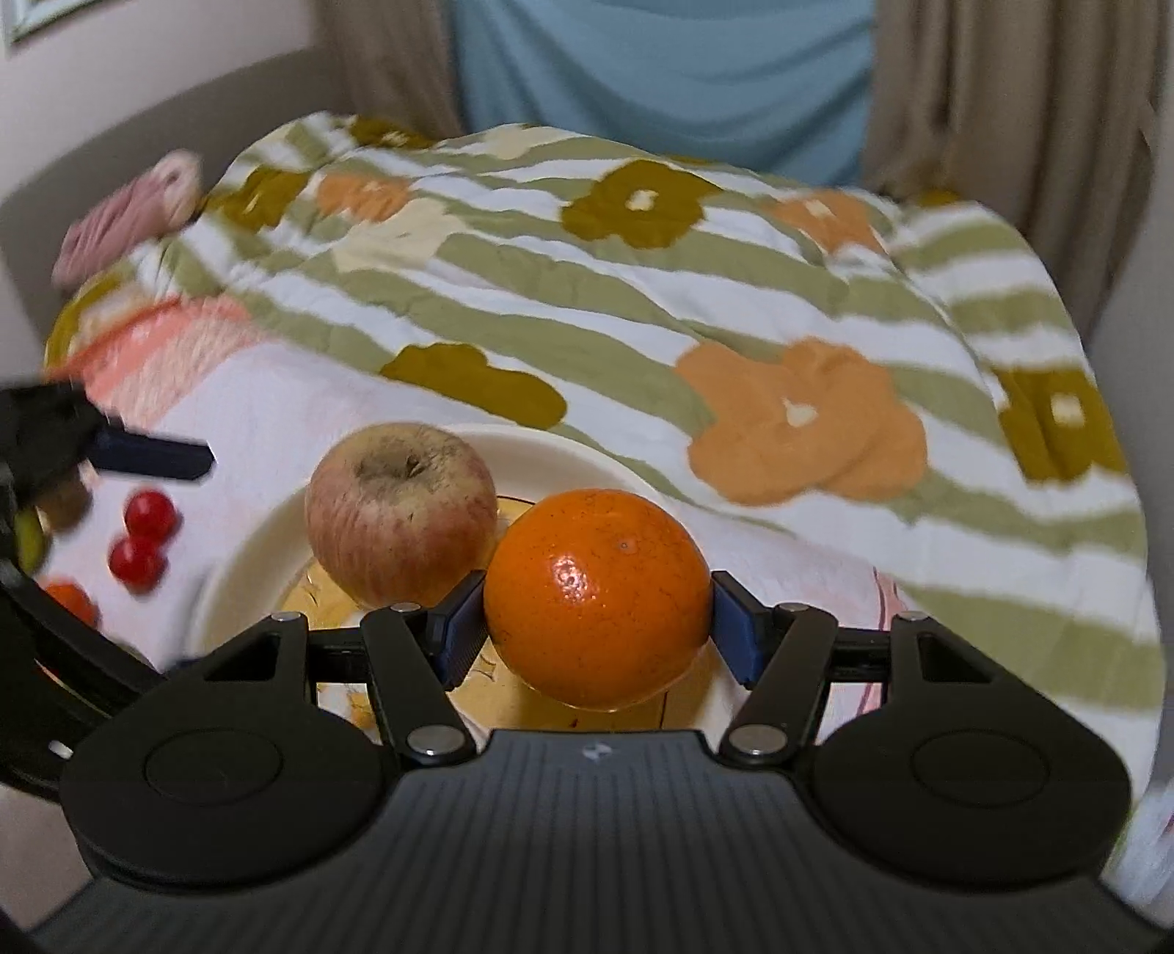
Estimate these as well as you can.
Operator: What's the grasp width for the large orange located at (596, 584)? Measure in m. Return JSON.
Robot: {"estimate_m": 0.053}
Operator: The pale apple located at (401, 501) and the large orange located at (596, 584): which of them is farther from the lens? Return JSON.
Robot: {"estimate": "pale apple"}
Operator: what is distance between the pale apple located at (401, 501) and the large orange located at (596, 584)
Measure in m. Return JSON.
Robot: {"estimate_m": 0.078}
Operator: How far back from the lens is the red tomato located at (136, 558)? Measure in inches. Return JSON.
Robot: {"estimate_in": 7.9}
